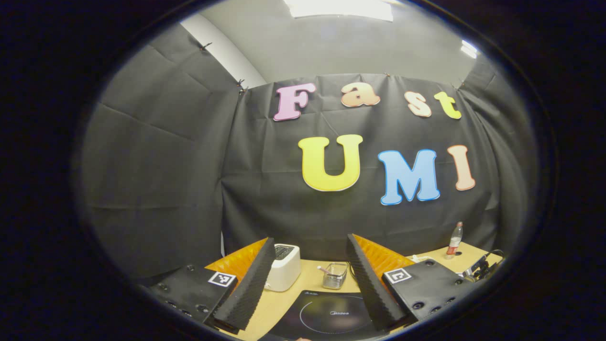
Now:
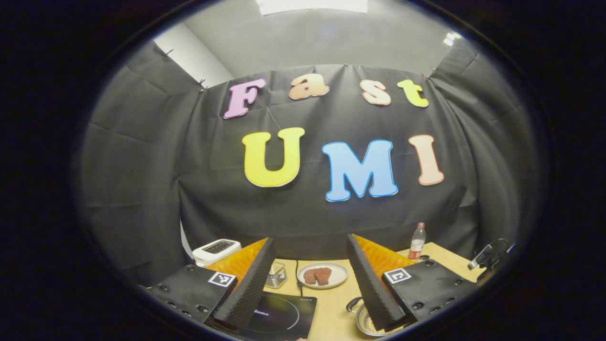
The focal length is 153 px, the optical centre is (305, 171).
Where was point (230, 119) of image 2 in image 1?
[281, 122]
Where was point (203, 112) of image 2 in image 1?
[248, 112]
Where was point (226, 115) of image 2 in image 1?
[276, 117]
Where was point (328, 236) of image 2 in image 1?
[381, 238]
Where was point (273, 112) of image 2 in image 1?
[327, 118]
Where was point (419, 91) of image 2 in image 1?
[453, 103]
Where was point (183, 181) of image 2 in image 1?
[228, 183]
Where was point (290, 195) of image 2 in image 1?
[346, 199]
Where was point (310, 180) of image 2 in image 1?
[366, 185]
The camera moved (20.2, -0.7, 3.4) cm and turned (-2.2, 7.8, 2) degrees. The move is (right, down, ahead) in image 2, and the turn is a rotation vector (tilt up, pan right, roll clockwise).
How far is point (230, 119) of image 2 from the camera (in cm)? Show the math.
Same point in image 1: (281, 122)
Lens distortion: too large to triangulate
Estimated depth ≈ 87.0 cm
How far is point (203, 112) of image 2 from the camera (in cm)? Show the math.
Same point in image 1: (248, 112)
Lens distortion: too large to triangulate
Estimated depth ≈ 91.5 cm
